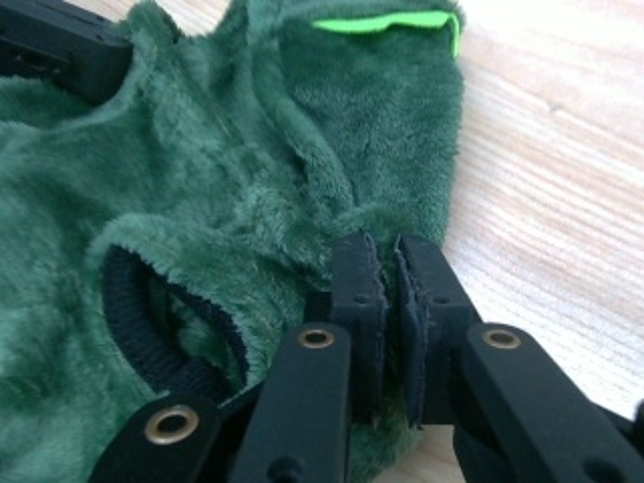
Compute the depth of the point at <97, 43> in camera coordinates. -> About 0.131 m.
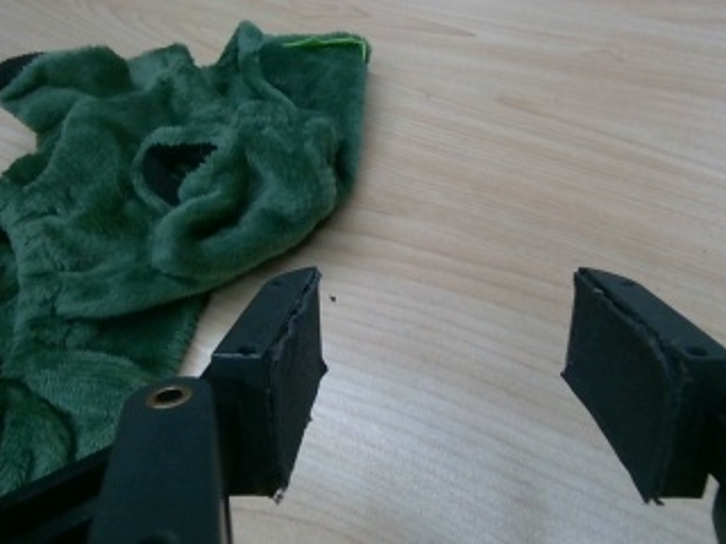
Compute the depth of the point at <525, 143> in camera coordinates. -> About 0.224 m.
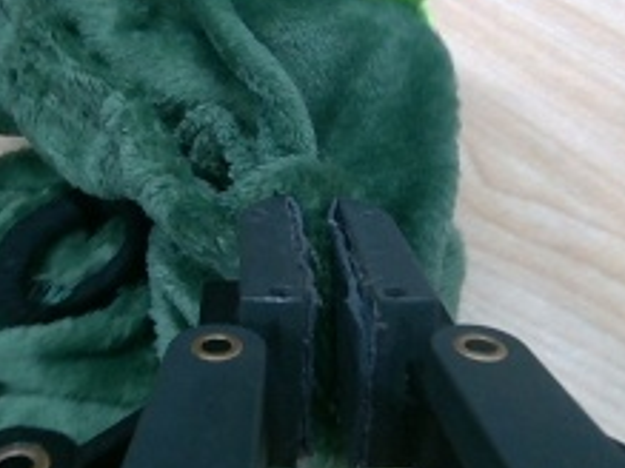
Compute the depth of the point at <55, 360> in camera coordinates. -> About 0.131 m.
